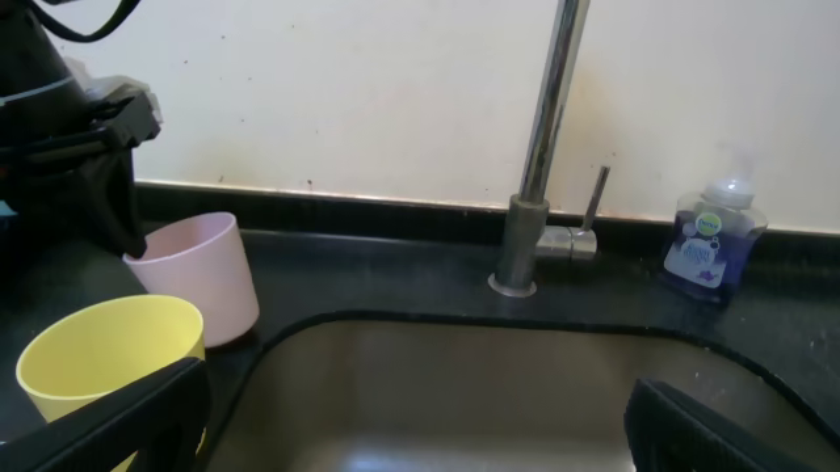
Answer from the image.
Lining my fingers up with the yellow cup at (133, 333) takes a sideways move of 17.1 cm to the left.
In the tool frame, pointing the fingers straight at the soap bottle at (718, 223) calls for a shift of 29.0 cm to the right and 10.9 cm down.
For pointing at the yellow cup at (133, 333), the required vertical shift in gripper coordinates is down.
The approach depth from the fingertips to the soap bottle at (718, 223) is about 31.4 cm.
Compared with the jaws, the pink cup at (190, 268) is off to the left.
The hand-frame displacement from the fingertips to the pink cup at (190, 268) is 15.4 cm to the left, 7.5 cm down and 16.9 cm forward.
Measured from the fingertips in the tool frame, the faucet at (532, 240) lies 10.0 cm to the right, 11.2 cm down and 28.2 cm forward.
